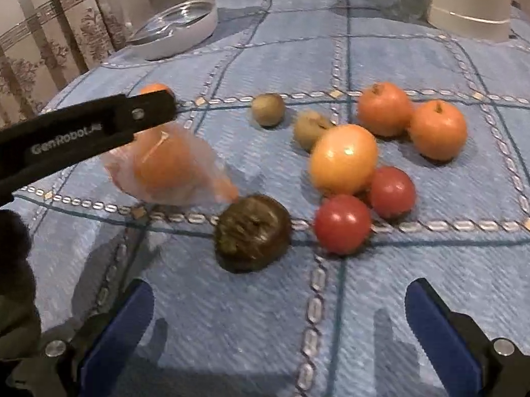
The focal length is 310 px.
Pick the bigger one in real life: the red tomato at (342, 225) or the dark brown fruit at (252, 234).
The dark brown fruit.
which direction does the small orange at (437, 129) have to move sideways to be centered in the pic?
Left.
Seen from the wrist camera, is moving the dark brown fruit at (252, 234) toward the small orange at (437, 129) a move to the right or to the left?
Right.
